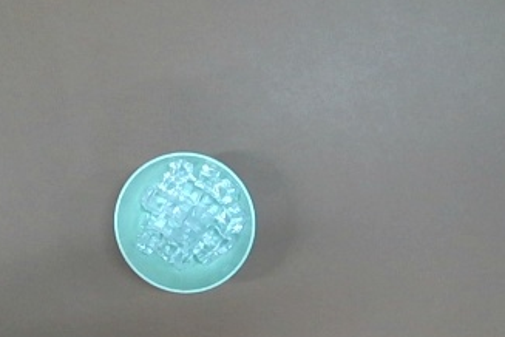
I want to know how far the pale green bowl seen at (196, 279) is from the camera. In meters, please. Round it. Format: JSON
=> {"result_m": 0.59}
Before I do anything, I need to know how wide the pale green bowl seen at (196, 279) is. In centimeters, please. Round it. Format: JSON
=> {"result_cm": 13}
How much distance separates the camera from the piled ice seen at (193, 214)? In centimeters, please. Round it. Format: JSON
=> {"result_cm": 59}
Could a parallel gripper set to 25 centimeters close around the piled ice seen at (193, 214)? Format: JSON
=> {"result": true}
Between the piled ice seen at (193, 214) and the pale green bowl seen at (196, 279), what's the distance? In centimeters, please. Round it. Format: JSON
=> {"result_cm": 6}
